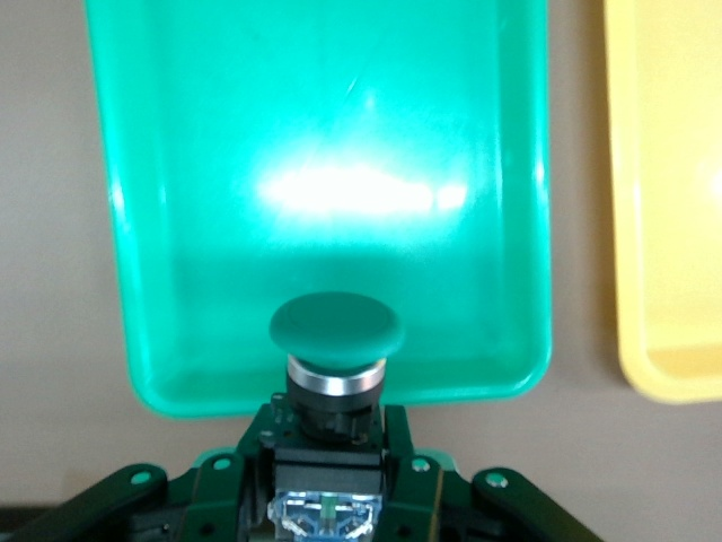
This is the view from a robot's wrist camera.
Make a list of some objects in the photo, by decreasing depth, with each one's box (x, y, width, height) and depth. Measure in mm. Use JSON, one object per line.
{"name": "green plastic tray", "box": [87, 0, 464, 417], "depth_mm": 270}
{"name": "yellow plastic tray", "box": [606, 0, 116, 403], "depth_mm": 264}

